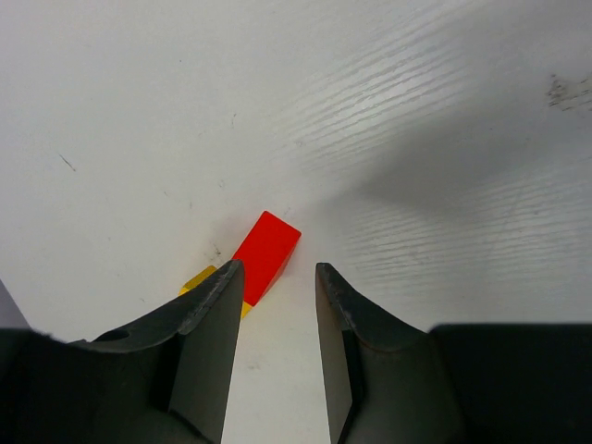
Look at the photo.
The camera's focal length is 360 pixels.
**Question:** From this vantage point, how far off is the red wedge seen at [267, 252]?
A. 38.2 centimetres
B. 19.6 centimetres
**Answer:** B

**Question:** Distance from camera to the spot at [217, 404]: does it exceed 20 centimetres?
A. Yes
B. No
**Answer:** B

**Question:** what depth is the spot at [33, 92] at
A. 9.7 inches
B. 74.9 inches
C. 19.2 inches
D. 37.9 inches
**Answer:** A

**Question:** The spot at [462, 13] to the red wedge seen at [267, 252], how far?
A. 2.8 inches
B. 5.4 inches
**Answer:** B

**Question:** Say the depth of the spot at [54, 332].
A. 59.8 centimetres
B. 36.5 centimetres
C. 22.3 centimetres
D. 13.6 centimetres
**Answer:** B

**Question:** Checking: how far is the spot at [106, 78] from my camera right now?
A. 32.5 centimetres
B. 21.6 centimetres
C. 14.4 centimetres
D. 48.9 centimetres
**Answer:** B

